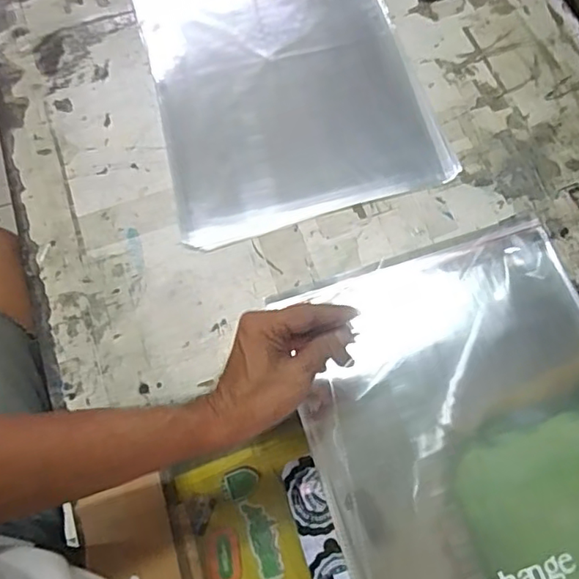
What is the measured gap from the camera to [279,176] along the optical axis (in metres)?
0.639

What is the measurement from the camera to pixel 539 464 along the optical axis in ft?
2.224

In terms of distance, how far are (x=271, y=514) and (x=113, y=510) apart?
144 millimetres

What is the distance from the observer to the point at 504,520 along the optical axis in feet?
2.238

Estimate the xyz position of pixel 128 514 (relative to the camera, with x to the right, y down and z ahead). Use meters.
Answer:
(-0.144, 0.203, 0.518)

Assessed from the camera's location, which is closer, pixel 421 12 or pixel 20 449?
pixel 20 449

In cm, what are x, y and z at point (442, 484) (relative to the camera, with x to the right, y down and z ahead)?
(13.9, 17.8, 50.1)

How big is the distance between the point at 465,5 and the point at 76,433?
2.191ft

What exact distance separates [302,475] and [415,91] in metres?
0.451

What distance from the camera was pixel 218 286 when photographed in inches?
23.42

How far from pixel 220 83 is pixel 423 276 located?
13.66 inches

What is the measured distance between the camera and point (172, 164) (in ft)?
2.159

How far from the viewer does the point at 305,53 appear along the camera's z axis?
70.9 centimetres

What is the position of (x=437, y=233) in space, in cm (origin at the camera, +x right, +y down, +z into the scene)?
(15.8, -6.0, 59.2)

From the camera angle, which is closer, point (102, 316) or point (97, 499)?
point (97, 499)

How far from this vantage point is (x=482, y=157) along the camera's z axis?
62.1 cm

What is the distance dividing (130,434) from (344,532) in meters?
0.216

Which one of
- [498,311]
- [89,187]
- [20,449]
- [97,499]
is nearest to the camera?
[20,449]

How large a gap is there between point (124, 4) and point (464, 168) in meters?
0.496

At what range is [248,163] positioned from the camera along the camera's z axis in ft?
2.132

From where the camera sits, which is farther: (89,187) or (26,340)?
(89,187)

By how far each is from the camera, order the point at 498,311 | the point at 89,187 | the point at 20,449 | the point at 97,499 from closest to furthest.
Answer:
the point at 20,449 < the point at 97,499 < the point at 498,311 < the point at 89,187

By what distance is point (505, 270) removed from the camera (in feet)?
1.876
